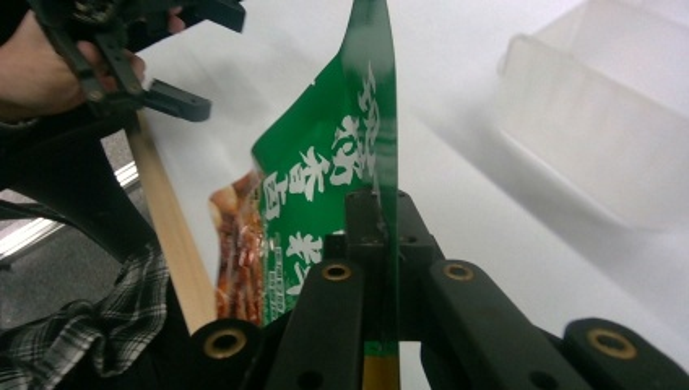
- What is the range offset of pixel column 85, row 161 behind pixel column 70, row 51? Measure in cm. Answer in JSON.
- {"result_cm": 15.6}
